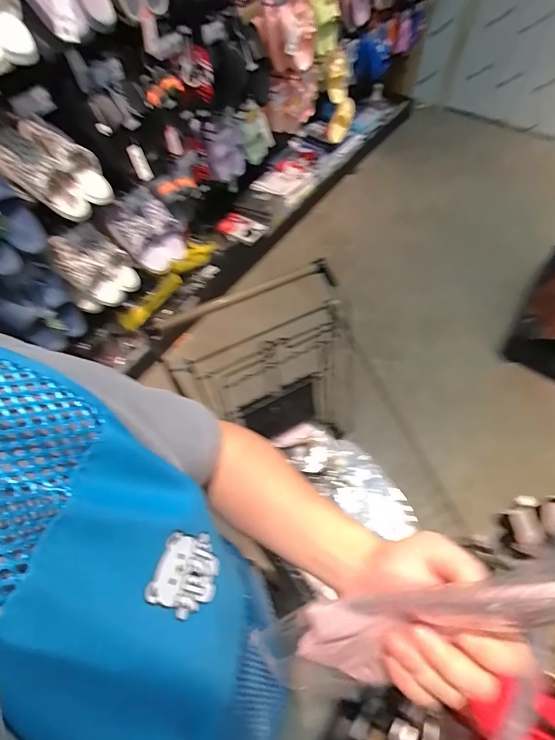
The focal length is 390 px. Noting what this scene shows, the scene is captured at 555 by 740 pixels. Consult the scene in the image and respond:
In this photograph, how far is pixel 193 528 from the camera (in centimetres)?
27.4

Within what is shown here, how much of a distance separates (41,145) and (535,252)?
2006 mm

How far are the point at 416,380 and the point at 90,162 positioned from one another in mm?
1431

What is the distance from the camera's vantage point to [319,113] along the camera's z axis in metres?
2.42

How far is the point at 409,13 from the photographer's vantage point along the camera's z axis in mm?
2104

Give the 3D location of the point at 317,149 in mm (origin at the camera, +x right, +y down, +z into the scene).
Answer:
(225, -1232, 2167)

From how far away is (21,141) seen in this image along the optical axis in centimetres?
98.5

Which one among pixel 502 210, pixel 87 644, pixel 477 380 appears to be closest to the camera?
pixel 87 644

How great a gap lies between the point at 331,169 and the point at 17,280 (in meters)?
1.65

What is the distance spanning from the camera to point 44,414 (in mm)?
217

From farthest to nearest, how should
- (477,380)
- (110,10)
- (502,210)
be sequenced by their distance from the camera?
(502,210) > (477,380) > (110,10)

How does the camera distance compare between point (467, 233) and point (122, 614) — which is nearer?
point (122, 614)

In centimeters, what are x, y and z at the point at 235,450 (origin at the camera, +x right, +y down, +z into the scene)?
(-4.5, 8.5, 41.2)

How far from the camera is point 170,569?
0.26 metres

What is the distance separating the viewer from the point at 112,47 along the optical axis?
1.01 meters

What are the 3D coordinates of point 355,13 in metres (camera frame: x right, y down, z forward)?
(0.373, -1.711, 1.860)

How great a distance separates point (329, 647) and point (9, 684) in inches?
8.12

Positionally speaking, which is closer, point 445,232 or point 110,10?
point 110,10

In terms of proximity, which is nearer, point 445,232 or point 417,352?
point 417,352

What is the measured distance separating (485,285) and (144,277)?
1.58m

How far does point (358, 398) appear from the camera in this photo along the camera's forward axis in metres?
1.82

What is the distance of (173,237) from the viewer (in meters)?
1.36

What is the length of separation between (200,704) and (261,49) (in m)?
2.06
